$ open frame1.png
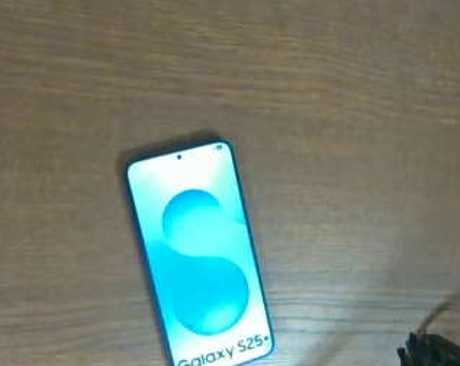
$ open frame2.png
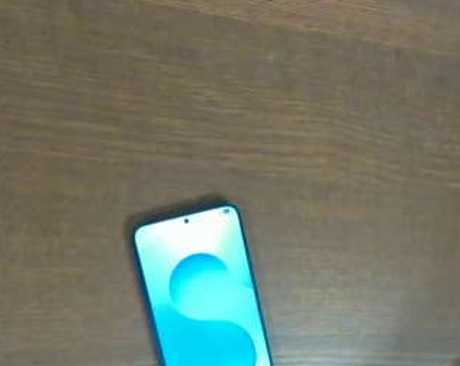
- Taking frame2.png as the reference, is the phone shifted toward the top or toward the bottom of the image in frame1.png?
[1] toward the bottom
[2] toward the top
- 2
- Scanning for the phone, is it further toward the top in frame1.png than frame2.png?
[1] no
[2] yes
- 2
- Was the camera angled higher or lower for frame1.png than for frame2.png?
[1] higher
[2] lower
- 2
